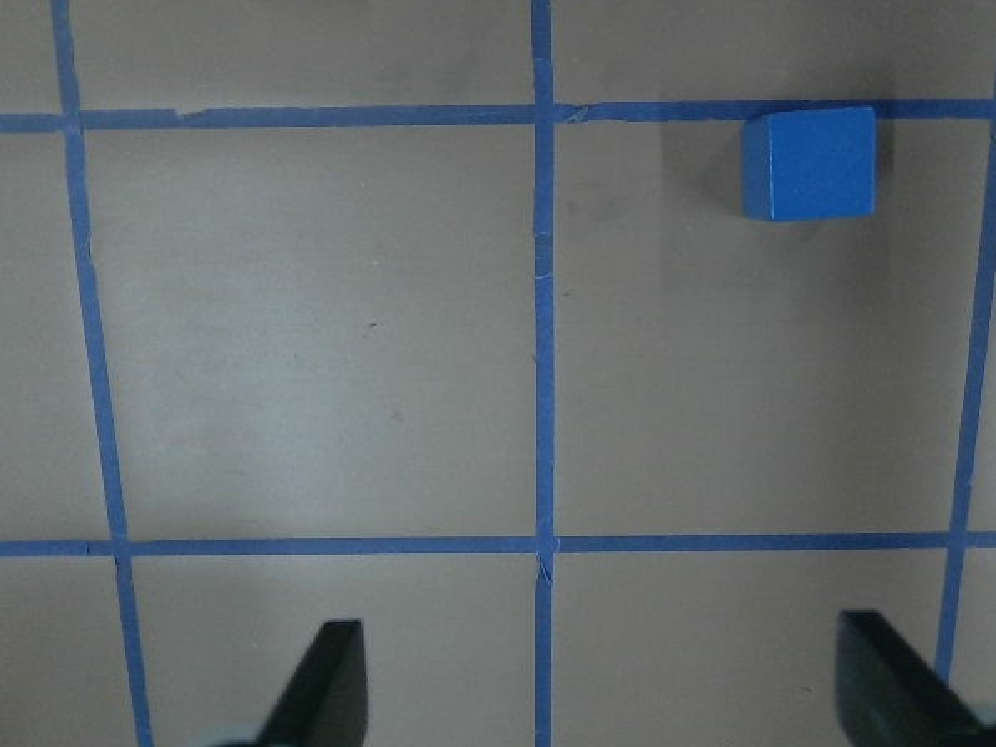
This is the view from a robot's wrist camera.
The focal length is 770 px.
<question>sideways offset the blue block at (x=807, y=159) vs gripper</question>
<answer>Right: 11.2 cm.</answer>
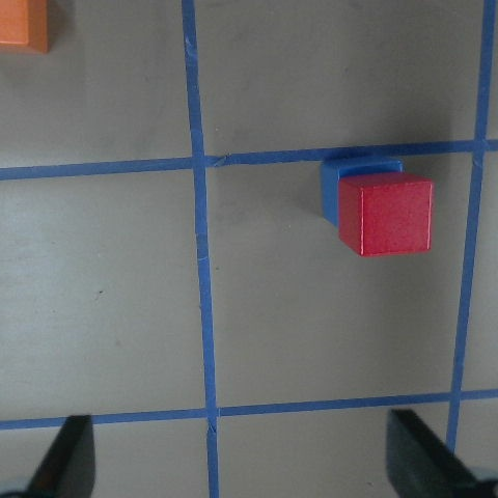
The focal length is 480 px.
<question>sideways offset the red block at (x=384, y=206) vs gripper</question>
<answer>Right: 11.0 cm.</answer>
